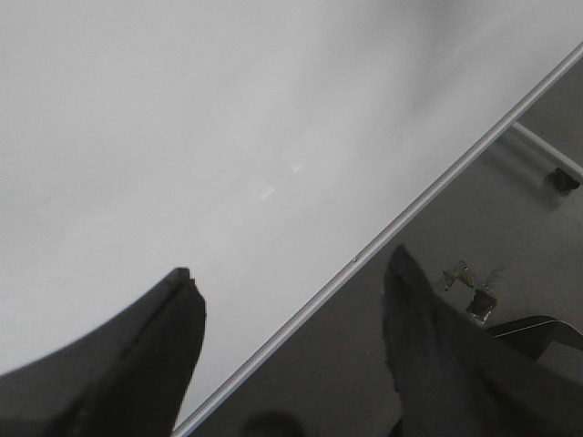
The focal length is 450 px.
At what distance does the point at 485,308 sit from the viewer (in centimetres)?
108.6

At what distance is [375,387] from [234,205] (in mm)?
847

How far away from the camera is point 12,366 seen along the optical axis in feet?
1.062

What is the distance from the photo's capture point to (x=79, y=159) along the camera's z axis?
11.72 inches

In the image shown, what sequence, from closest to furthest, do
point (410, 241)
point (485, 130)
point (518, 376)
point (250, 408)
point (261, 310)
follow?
point (518, 376), point (261, 310), point (485, 130), point (250, 408), point (410, 241)

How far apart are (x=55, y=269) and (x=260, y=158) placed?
0.560 ft

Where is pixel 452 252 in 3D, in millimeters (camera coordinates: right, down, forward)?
(410, 139, 1150)

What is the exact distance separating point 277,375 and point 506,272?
0.618 m

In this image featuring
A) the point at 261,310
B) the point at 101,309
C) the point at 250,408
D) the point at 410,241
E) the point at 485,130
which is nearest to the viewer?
the point at 101,309

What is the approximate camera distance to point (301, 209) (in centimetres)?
41.0

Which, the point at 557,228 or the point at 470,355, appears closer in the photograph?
the point at 470,355

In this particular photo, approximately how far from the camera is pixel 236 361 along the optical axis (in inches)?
17.30

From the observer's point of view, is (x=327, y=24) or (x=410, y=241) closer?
(x=327, y=24)

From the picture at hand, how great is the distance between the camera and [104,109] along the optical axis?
0.294 m

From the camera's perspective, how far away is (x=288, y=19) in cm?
33.7

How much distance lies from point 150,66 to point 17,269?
16.3 cm

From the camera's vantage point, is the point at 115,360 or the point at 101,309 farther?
the point at 101,309

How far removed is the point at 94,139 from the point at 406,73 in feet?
0.895

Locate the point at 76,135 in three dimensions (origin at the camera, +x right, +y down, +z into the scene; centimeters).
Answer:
(-13.9, -4.1, 29.1)

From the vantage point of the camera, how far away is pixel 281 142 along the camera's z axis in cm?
37.2

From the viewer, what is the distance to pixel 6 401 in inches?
2.44

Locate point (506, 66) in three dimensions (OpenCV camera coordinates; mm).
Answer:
(225, -139, 474)

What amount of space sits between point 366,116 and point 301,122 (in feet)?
0.223
